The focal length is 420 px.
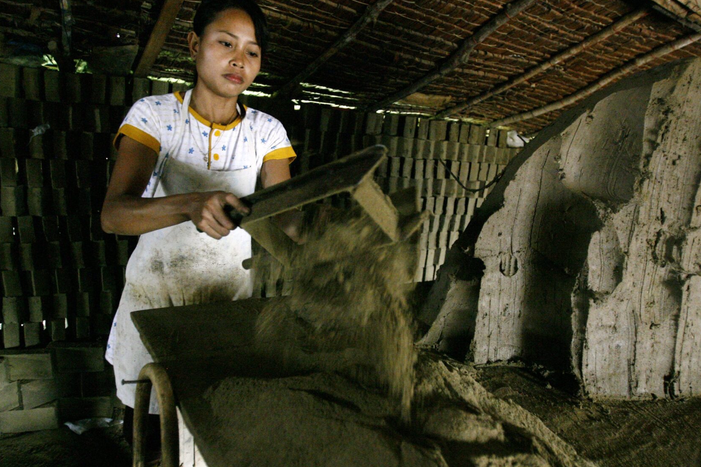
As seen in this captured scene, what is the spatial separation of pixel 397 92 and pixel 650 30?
5.89 ft

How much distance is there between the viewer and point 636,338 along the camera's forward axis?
1.50 metres

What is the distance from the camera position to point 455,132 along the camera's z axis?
4.28 meters

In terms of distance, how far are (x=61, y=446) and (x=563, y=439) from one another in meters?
3.16

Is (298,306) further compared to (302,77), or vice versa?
(302,77)

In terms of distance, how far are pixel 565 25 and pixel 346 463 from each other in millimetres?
3023

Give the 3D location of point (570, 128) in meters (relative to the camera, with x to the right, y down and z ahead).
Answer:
(0.83, -0.39, 1.58)

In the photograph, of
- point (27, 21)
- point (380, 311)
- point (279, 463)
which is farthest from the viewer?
point (27, 21)

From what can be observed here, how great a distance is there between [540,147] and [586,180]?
0.21 m

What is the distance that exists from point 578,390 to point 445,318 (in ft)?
1.69

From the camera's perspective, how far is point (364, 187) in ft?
3.46

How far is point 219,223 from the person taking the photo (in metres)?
1.29

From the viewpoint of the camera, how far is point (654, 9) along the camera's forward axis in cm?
254

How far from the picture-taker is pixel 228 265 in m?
1.94

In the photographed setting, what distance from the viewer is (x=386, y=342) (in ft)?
4.14

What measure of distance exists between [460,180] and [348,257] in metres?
3.34

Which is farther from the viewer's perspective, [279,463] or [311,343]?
[311,343]

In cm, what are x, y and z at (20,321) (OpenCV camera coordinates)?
(-216, 58, 277)

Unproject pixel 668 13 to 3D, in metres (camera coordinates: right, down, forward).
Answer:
(1.91, -1.32, 2.53)

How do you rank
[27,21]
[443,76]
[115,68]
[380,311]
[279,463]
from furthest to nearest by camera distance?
[443,76] > [115,68] > [27,21] > [380,311] > [279,463]

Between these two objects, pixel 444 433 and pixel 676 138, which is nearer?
pixel 444 433

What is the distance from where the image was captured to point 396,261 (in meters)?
1.37

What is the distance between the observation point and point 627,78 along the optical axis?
5.27ft
